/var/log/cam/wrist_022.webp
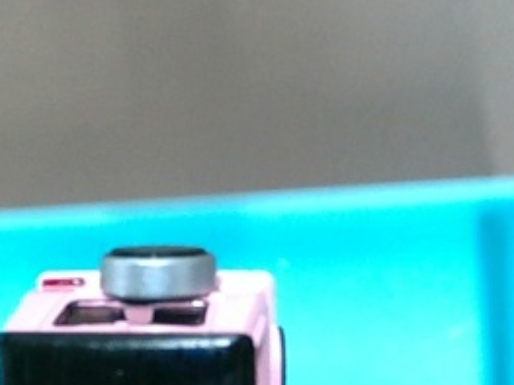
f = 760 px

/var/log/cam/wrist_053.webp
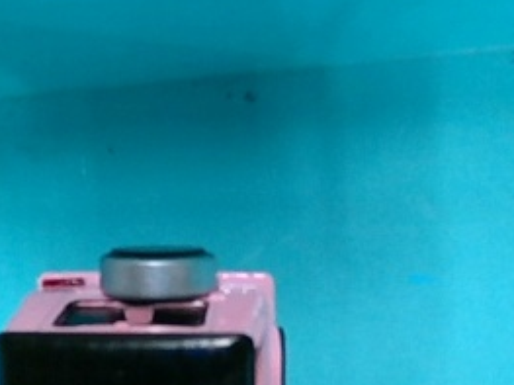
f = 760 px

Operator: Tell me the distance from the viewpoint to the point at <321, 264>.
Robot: About 19.8 cm from the camera.
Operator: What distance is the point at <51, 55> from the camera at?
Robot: Depth: 19.0 cm.
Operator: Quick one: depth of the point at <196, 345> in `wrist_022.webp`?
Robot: The point at <196, 345> in `wrist_022.webp` sits about 12.5 cm away.
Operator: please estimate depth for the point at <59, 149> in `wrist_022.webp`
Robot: 42.6 cm, roughly.
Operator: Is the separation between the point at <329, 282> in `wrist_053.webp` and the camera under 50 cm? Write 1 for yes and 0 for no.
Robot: 1
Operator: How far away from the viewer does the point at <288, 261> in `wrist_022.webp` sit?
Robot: Somewhere near 39.5 cm.
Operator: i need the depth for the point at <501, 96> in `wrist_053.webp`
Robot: The point at <501, 96> in `wrist_053.webp` sits about 19.4 cm away.
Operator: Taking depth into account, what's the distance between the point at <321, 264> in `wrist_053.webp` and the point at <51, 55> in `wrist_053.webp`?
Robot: It comes to 8.6 cm.
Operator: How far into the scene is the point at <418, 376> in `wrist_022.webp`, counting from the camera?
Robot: It's roughly 38.2 cm from the lens.
